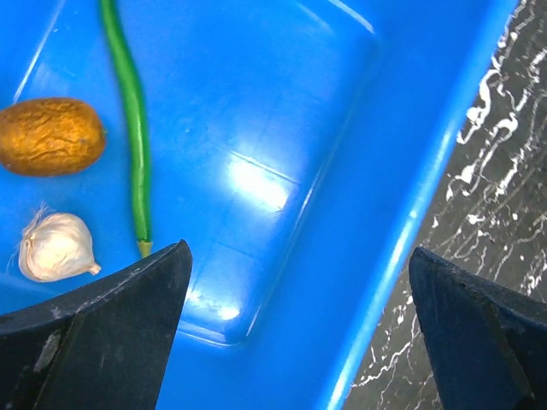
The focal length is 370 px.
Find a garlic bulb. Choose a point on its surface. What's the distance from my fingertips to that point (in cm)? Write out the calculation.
Where the fingertips would meet: at (297, 255), depth ≈ 14.9 cm
Garlic bulb: at (55, 246), depth ≈ 24.6 cm
Forward = object depth - fingertip depth = 24.6 - 14.9 = 9.7 cm
Right of the fingertips ≈ -16.5 cm
Down from the fingertips ≈ 0.7 cm
Total distance = sqrt(forward^2 + right^2 + down^2) = sqrt(9.7^2 + (-16.5)^2 + 0.7^2) = 19.2 cm
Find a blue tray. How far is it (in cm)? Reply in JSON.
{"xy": [289, 128], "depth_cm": 32.6}
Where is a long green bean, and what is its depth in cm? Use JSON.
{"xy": [135, 128], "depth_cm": 27.9}
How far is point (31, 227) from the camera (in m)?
0.25
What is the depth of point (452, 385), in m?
0.10
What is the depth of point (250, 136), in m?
0.32
